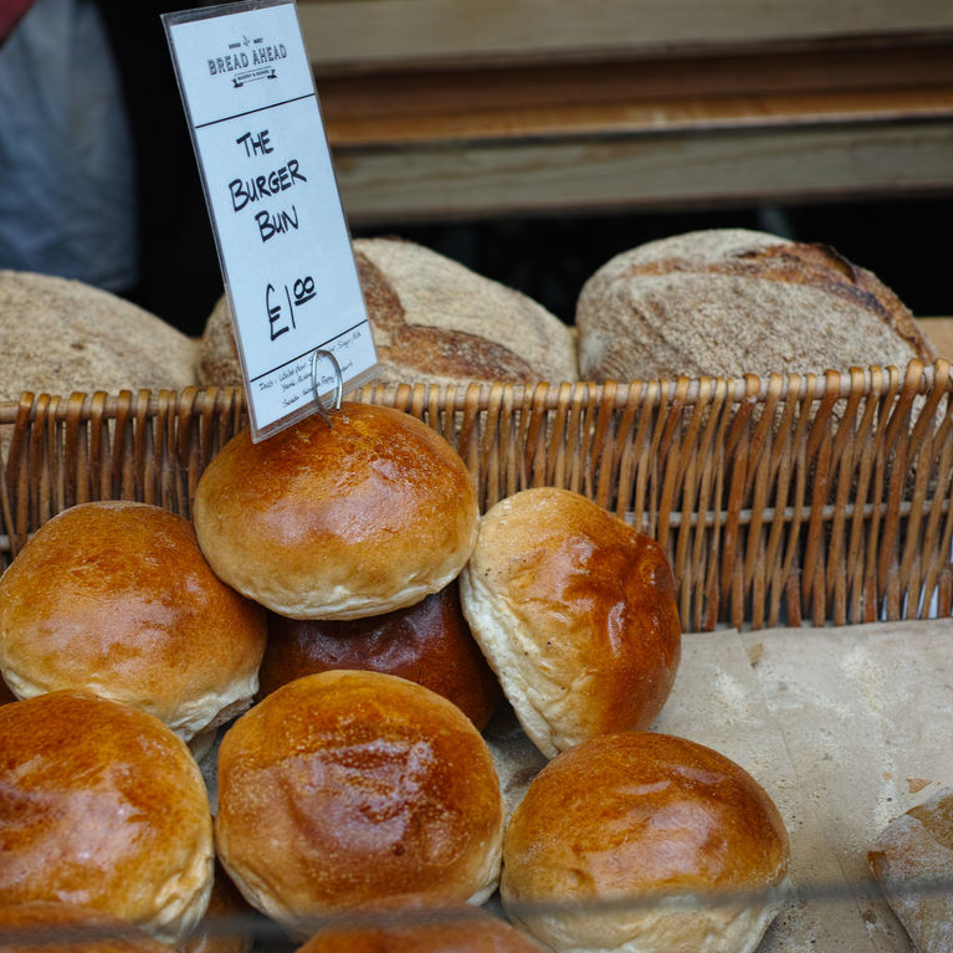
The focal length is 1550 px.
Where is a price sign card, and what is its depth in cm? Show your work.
Pixel: (272, 206)
Opposite edges: (230, 5), (313, 410)
Apparent size = sqrt((313 - 230)**2 + (410 - 5)**2) = 413 px
Actual size ~ 16.9 cm
Distance = focal length * actual size / apparent size = 1550 * 16.9 / 413 = 63.4 cm
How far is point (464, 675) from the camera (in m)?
0.702
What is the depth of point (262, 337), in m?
0.630
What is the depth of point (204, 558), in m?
0.688
